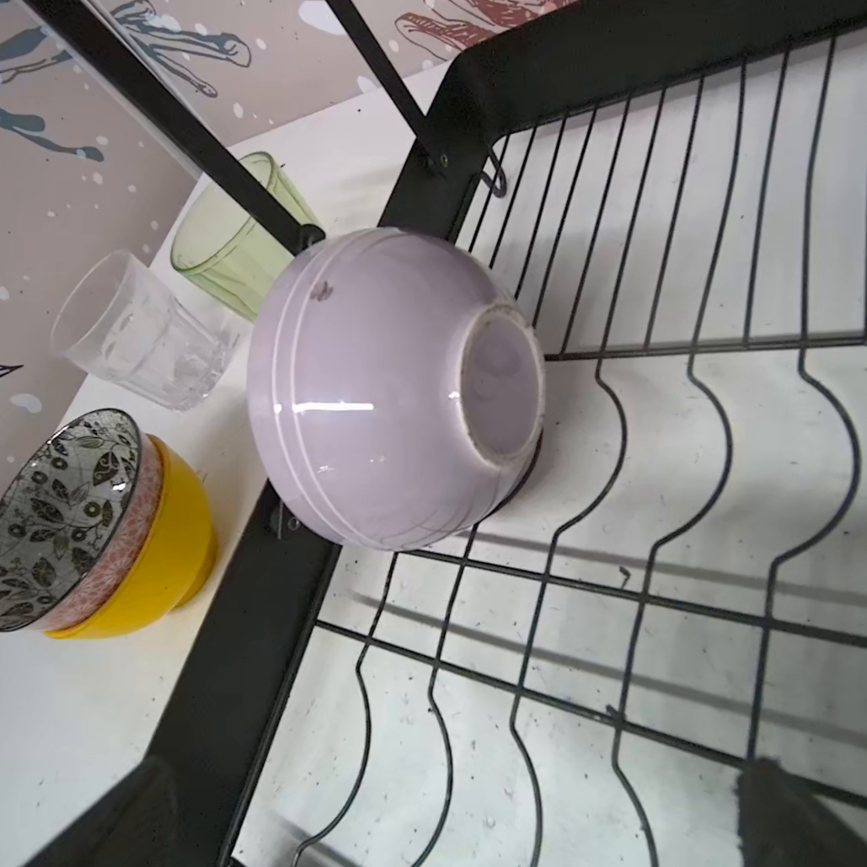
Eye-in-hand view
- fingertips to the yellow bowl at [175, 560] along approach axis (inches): 7.5
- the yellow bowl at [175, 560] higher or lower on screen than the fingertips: higher
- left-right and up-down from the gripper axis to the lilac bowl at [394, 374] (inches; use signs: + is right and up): (-0.6, 1.3)
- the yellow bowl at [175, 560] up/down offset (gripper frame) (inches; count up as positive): -3.7
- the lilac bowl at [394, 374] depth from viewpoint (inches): 6.6
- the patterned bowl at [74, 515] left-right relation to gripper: left
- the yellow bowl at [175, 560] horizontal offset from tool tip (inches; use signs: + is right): -5.8
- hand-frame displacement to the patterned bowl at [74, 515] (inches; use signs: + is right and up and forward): (-9.0, -3.7, 9.3)
